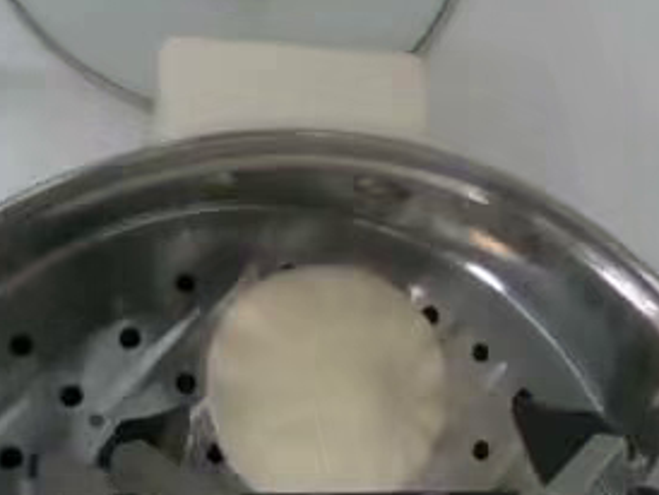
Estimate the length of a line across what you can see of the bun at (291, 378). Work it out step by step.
Real span ≈ 6.9 cm
Edges: (205, 378), (448, 378)
Span in the image = 448 - 205 = 243 px
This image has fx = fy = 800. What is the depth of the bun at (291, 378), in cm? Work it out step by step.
Distance = focal length · real span / span in the image = 800 · 6.9 / 243 = 22.7 cm
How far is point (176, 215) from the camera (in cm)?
23.8
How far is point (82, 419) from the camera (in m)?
0.240
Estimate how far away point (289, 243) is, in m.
0.249
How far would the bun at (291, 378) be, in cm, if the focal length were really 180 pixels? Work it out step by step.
Distance = focal length · real span / span in the image = 180 · 6.9 / 243 = 5.1 cm
